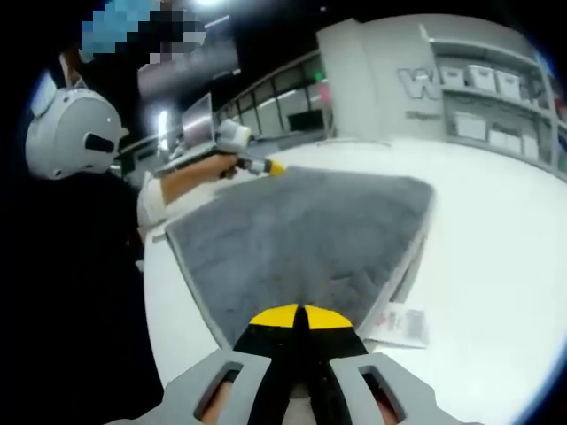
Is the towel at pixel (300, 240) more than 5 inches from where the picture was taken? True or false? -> True.
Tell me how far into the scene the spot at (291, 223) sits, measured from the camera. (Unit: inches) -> 8.6 inches.
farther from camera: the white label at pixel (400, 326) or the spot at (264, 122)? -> The spot at (264, 122).
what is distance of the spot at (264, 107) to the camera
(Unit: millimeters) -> 4368 millimeters.
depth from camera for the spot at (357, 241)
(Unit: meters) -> 0.166 meters.
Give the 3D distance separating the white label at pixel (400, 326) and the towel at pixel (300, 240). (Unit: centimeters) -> 12.0 centimeters.
